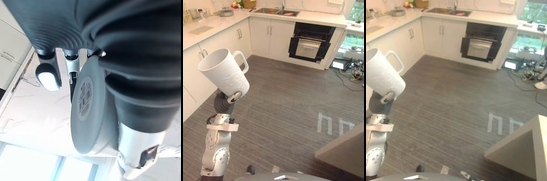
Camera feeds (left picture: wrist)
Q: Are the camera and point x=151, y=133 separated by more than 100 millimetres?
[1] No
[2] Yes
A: [1] No
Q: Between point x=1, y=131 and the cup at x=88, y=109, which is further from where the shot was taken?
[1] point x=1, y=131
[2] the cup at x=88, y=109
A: [1] point x=1, y=131
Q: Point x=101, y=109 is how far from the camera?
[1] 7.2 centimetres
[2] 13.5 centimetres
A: [1] 7.2 centimetres
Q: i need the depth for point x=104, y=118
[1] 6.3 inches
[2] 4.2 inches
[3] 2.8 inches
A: [3] 2.8 inches
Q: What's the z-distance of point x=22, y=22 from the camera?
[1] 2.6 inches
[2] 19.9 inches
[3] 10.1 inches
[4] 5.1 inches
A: [1] 2.6 inches
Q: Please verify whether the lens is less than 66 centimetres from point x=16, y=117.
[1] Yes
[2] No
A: [2] No
